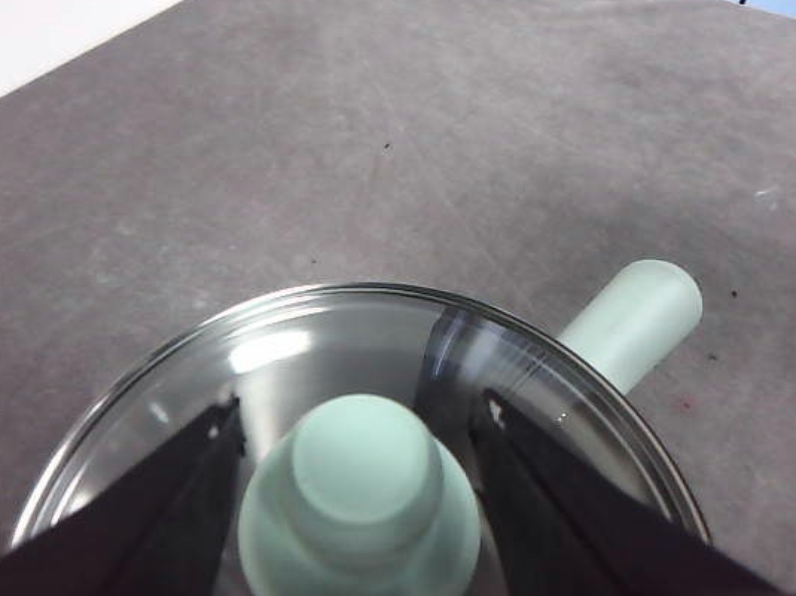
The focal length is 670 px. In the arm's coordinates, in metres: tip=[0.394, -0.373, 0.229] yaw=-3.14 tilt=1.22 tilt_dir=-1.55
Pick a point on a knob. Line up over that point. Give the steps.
Knob: pixel (360, 507)
Spot straight below the gripper: (365, 436)
Gap right in the picture: about -0.001 m
Gap up in the picture: about -0.013 m
Picture right, in the arm's axes = (cos(yaw), sin(yaw)) = (cos(-3.14), sin(-3.14)) = (-1.000, -0.002)
Picture up, in the arm's axes = (-sin(yaw), cos(yaw)) = (0.002, -1.000)
Move = gap right * picture right + gap up * picture up = -0.001 * (-1.000, -0.002) + (-0.013) * (0.002, -1.000) = (0.001, 0.013) m
Goal = tip + move = (0.394, -0.373) + (0.001, 0.013) = (0.395, -0.360) m
Distance to move = sqrt(0.001^2 + 0.013^2) = 0.013 m
Lined up already (within 0.02 m)? 0.013 < 0.02, so yes
